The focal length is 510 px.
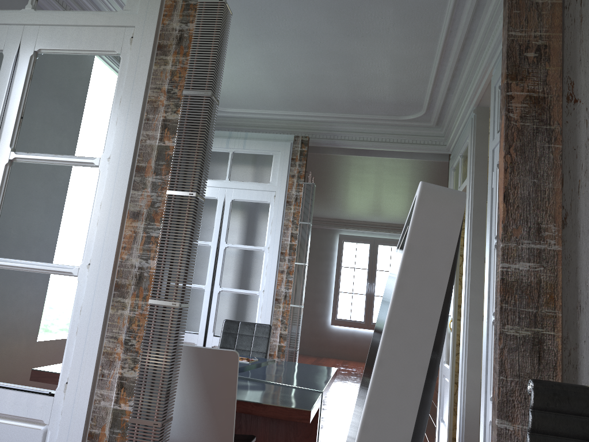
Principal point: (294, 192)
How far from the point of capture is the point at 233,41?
152 inches

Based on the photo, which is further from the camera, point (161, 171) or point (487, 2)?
point (487, 2)

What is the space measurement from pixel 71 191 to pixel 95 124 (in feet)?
0.95

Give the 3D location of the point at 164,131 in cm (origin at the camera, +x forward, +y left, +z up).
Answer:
(197, 50, 24)

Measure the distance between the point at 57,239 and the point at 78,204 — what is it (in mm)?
155

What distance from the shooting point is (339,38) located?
3.64 m

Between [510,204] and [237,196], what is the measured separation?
12.4 feet

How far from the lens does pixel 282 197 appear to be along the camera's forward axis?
5.08m

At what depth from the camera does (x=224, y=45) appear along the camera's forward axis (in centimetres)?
207

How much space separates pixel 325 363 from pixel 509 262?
884cm

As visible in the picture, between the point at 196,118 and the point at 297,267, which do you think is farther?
the point at 297,267

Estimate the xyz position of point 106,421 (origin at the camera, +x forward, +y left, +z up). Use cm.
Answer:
(176, 65, -79)

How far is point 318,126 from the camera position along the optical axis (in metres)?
5.42

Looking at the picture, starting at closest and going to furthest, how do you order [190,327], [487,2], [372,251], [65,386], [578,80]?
[578,80], [65,386], [487,2], [190,327], [372,251]

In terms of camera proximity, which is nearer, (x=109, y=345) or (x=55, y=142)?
(x=109, y=345)

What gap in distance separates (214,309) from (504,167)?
381 centimetres

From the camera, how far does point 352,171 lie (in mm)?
7217

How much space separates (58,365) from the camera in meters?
1.87

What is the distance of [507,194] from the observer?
163cm

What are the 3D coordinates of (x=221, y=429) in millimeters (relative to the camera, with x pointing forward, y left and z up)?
(2104, 301, -979)

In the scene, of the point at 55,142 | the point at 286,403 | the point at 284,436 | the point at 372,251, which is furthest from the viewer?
the point at 372,251

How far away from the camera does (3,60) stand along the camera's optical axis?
219cm

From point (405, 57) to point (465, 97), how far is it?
683 millimetres
